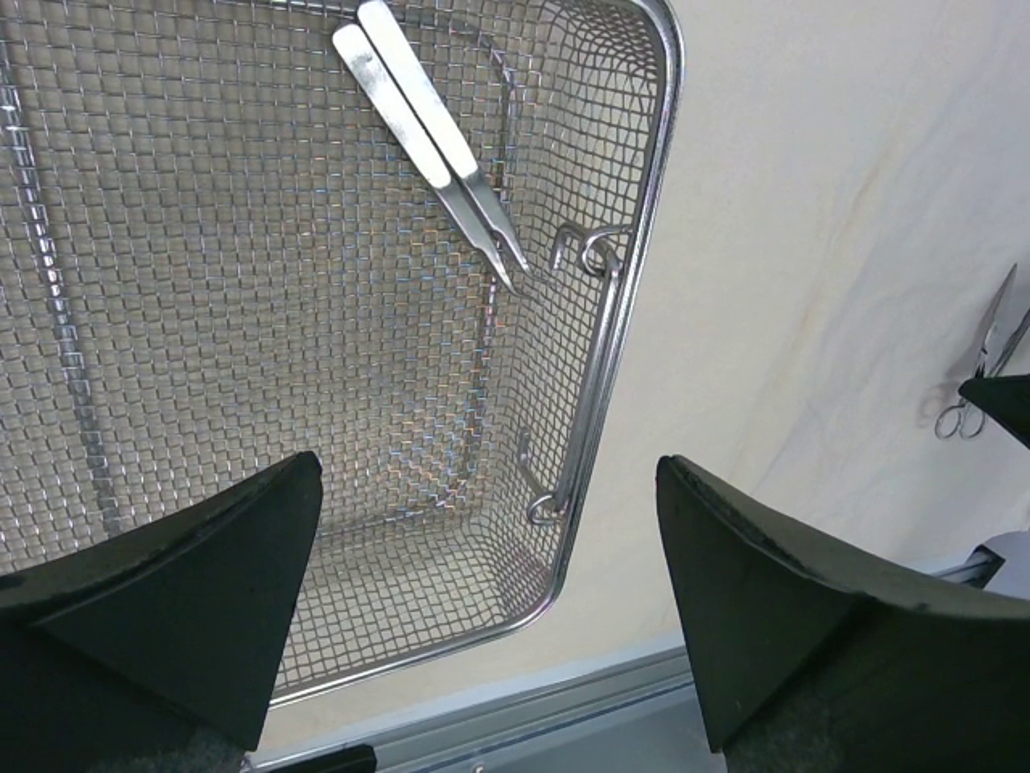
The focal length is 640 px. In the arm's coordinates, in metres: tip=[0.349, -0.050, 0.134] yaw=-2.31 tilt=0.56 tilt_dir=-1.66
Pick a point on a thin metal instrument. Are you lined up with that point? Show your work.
Thin metal instrument: pixel (351, 44)
Going straight down, the gripper lands at: (362, 290)
Error right in the picture ≈ 0.006 m
Error up in the picture ≈ 0.083 m
Picture right, in the arm's axes = (cos(yaw), sin(yaw)) = (cos(-2.31), sin(-2.31)) = (-0.674, -0.739)
Picture up, in the arm's axes = (-sin(yaw), cos(yaw)) = (0.739, -0.674)
Move = error right * picture right + error up * picture up = 0.006 * (-0.674, -0.739) + 0.083 * (0.739, -0.674) = (0.057, -0.060) m
Goal = tip + move = (0.349, -0.050) + (0.057, -0.060) = (0.406, -0.110) m
Distance to move = sqrt(0.057^2 + (-0.060)^2) = 0.083 m
Lined up (within 0.02 m)? 0.083 >= 0.02, so no
